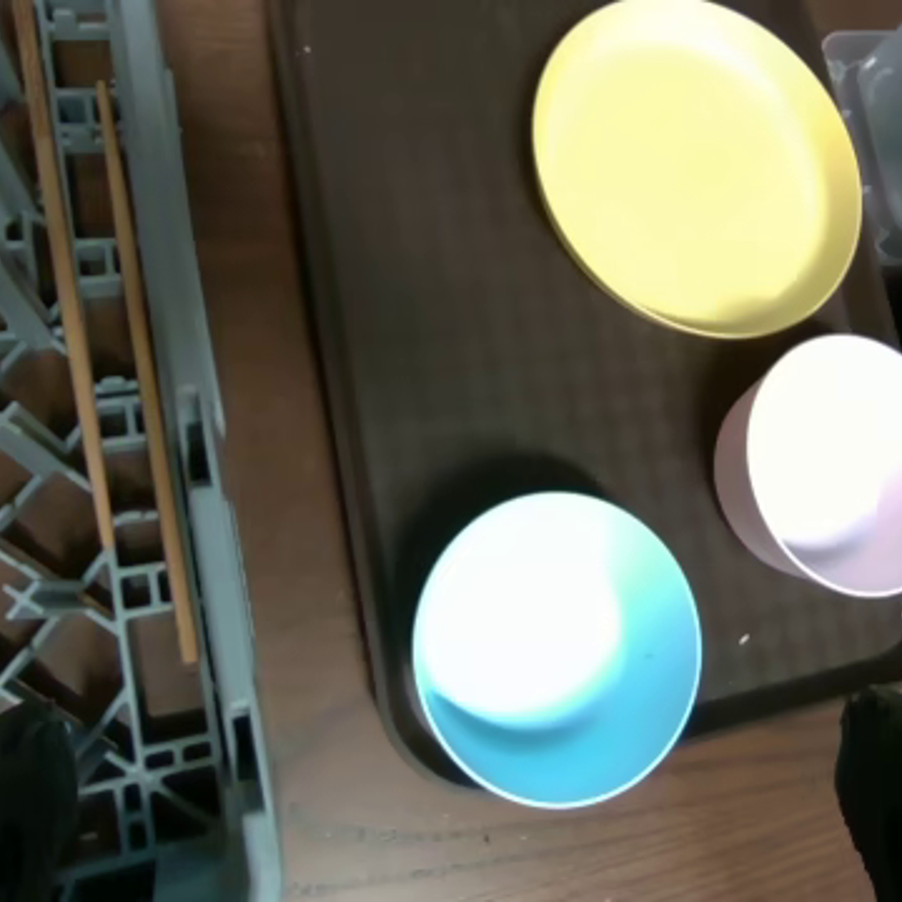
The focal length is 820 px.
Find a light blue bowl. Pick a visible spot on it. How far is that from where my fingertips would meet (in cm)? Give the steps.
Where the fingertips would meet: at (433, 740), depth ≈ 9.5 cm
Light blue bowl: at (559, 650), depth ≈ 36.0 cm
Forward = object depth - fingertip depth = 36.0 - 9.5 = 26.5 cm
Right of the fingertips ≈ 5.3 cm
Down from the fingertips ≈ 5.4 cm
Straight-line distance = √(forward² + right² + down²) = √(26.5² + 5.3² + 5.4²) = 27.6 cm
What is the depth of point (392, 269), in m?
0.37
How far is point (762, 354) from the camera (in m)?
0.42
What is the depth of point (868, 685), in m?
0.40
